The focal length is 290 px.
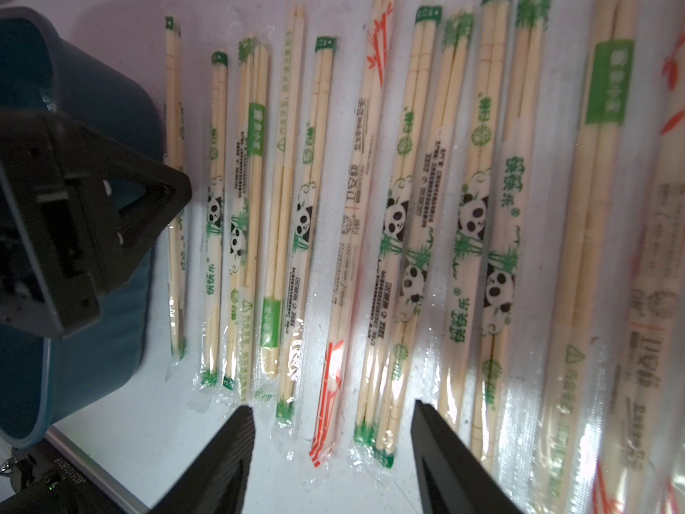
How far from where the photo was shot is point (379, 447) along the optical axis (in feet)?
0.49

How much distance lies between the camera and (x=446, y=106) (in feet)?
0.43

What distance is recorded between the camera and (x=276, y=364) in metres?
0.18

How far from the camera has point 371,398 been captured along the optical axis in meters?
0.15

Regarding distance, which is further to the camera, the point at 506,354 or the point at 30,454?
the point at 30,454

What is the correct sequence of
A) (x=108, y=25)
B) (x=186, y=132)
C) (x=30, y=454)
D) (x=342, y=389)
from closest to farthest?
(x=342, y=389), (x=186, y=132), (x=108, y=25), (x=30, y=454)

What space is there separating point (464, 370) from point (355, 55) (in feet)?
0.51

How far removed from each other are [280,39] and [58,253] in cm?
14.8

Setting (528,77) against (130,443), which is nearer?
(528,77)

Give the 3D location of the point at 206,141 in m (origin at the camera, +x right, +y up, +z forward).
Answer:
(-0.091, 0.072, 0.191)

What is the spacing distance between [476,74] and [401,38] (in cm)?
4.1

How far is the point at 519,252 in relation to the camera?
0.12 m

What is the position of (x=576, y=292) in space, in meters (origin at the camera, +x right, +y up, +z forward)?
(0.093, -0.013, 0.116)

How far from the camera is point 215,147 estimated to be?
0.607 ft

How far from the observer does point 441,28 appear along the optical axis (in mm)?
132

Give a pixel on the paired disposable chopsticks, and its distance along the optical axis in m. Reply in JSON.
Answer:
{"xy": [398, 213], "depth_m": 0.140}

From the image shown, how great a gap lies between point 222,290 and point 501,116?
0.18 meters

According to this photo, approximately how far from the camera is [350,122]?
153mm
